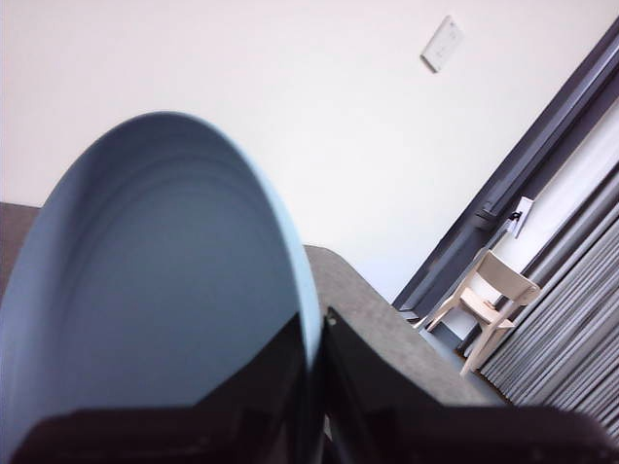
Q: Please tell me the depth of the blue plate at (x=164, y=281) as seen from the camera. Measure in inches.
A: approximately 7.7 inches
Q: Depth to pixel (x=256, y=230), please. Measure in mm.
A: approximately 173 millimeters
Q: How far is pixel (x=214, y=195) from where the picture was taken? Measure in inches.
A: approximately 7.4 inches
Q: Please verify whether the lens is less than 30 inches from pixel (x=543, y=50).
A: no
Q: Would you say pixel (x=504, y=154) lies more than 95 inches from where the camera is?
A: no
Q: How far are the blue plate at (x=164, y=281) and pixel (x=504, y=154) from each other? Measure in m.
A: approximately 1.421 meters
